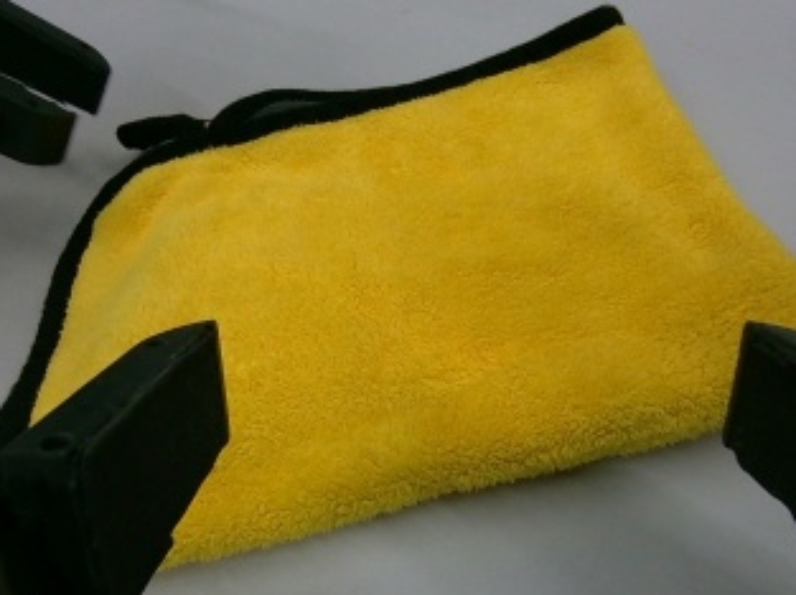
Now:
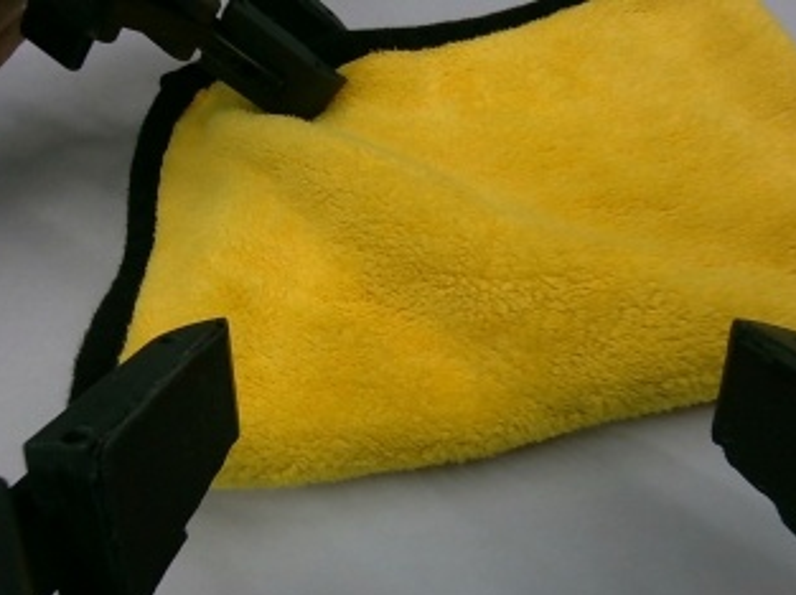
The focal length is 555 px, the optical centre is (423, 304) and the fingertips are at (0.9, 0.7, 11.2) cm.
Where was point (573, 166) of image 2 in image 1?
[475, 232]
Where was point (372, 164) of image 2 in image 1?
[293, 229]
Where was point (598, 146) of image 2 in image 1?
[499, 214]
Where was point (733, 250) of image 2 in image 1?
[609, 317]
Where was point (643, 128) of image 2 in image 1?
[541, 197]
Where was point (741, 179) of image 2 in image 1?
[626, 247]
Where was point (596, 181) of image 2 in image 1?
[494, 247]
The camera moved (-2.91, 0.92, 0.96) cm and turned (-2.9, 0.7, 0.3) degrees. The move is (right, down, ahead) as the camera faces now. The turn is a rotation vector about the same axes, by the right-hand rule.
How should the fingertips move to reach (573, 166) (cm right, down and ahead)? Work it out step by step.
Match in image 1: (475, 232)
Lens distortion: small
With the camera's turn undone = (475, 232) rotated by (2.9, -0.7, -0.3) degrees = (468, 203)
Shift in x = 468 - 573 = -105 px
Pixels from centre = 468 - 423 = 45 px
Depth = (focal length * move right - pixels from centre * move ahead) / shift = (555 * (-2.91) - 45 * 0.96) / (-105) = (-1615.05 - 43.2) / (-105) = -1658.25 / (-105) = 15.8 cm
Right of the camera = (x - centre x) * depth / focal length = (573 - 423) * 15.8 / 555 = 4.3 cm
Down from the camera = (y - centre y) * depth / focal length = (166 - 304) * 15.8 / 555 = -3.9 cm
Offset = (right, down, depth) - fingertips = (4.3, -3.9, 15.8) - (0.9, 0.7, 11.2) = (3.4, -4.6, 4.6) cm
Would closing now pinch that exact spot? no
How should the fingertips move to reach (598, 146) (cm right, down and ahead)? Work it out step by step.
Match in image 1: (499, 214)
Lens distortion: small
With the camera's turn undone = (499, 214) rotated by (2.9, -0.7, -0.3) degrees = (492, 185)
Shift in x = 492 - 598 = -106 px
Pixels from centre = 492 - 423 = 69 px
Depth = (focal length * move right - pixels from centre * move ahead) / shift = (555 * (-2.91) - 69 * 0.96) / (-106) = (-1615.05 - 66.24) / (-106) = -1681.29 / (-106) = 15.9 cm
Right of the camera = (x - centre x) * depth / focal length = (598 - 423) * 15.9 / 555 = 5.0 cm
Down from the camera = (y - centre y) * depth / focal length = (146 - 304) * 15.9 / 555 = -4.5 cm
Offset = (right, down, depth) - fingertips = (5.0, -4.5, 15.9) - (0.9, 0.7, 11.2) = (4.1, -5.2, 4.7) cm
Would closing now pinch that exact spot? no
